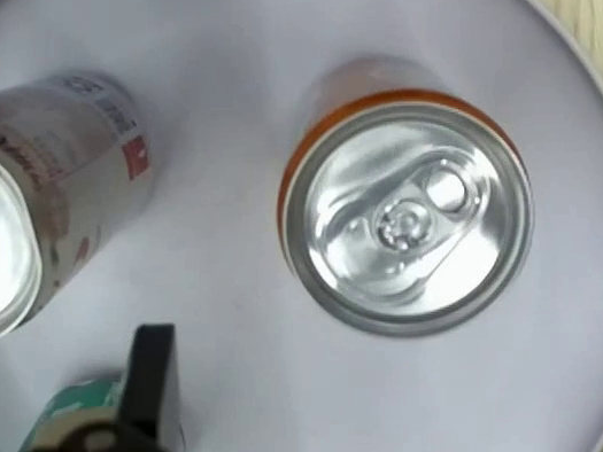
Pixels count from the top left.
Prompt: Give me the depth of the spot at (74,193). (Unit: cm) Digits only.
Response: 21

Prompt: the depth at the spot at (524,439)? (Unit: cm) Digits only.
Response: 31

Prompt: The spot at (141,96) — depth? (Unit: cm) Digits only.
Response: 28

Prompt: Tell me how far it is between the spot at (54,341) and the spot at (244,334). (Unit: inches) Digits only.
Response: 3

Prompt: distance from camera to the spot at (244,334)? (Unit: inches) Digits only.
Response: 12

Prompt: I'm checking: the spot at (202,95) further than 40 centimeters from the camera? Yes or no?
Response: No

